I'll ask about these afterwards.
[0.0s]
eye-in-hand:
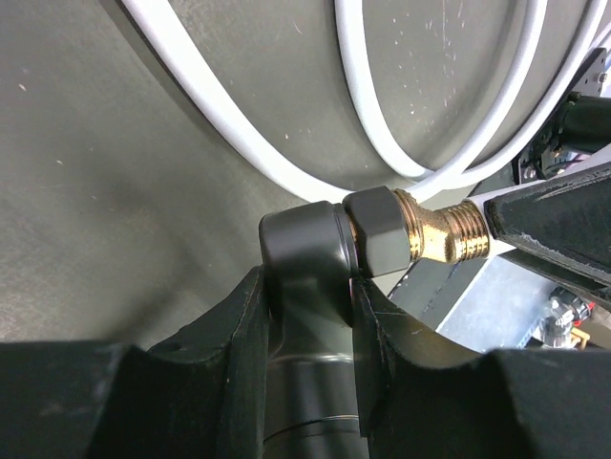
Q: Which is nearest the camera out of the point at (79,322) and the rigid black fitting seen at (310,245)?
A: the rigid black fitting seen at (310,245)
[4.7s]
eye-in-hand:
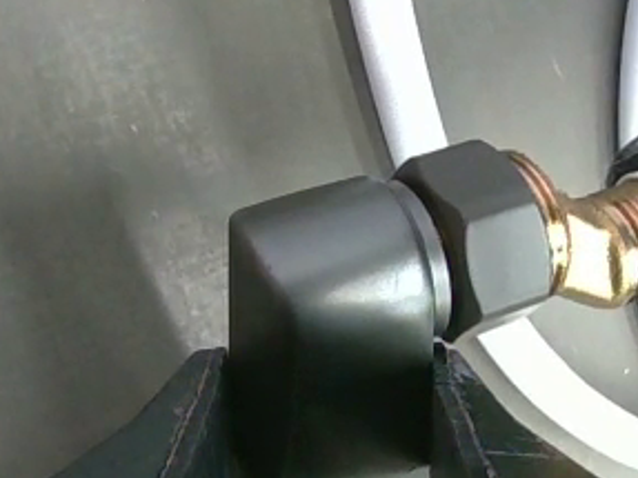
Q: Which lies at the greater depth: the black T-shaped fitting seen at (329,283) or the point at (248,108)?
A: the point at (248,108)
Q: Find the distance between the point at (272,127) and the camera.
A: 20.3 cm
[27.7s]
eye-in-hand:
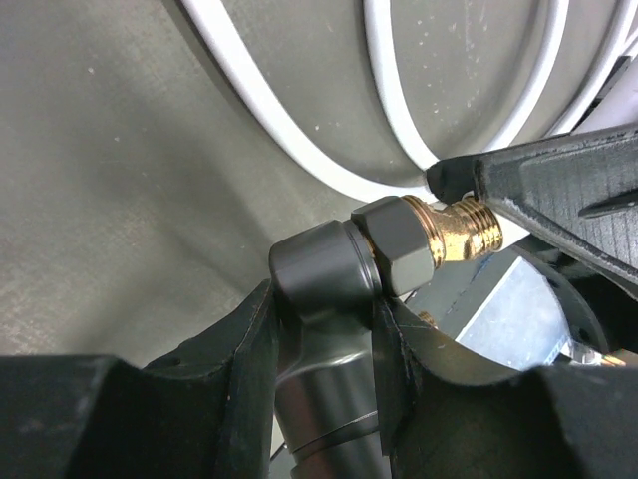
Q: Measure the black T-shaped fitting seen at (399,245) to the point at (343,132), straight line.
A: 14.9 cm
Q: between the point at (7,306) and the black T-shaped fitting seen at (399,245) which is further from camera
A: the point at (7,306)
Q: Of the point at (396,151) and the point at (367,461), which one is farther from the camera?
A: the point at (396,151)
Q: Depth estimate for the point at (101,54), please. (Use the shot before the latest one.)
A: 18.0 cm
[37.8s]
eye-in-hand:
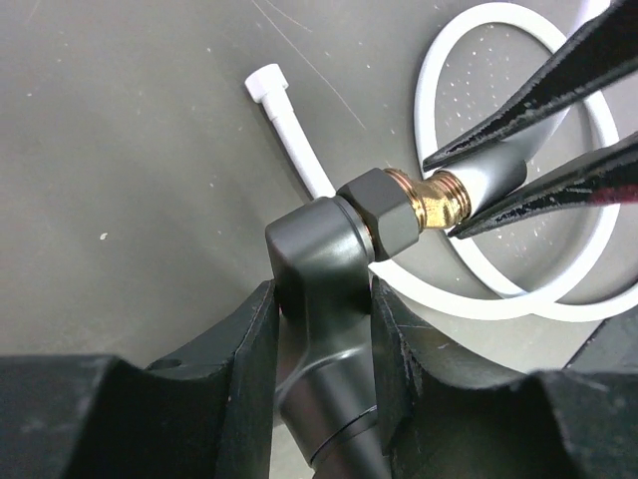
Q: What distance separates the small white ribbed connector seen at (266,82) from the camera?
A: 22.2 cm
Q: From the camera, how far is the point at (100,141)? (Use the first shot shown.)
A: 15.1 cm
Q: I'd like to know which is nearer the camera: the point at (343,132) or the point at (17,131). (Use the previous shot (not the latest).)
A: the point at (17,131)
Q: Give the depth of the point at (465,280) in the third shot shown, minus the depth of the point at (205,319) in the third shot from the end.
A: 21.1 cm
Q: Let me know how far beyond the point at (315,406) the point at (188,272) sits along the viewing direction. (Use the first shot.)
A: 7.0 cm
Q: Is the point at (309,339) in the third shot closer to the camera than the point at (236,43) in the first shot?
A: yes
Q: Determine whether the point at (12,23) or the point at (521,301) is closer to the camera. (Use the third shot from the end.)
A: the point at (521,301)
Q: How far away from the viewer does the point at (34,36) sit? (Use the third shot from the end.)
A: 17.3 cm
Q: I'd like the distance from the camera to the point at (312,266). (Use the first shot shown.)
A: 11.6 cm
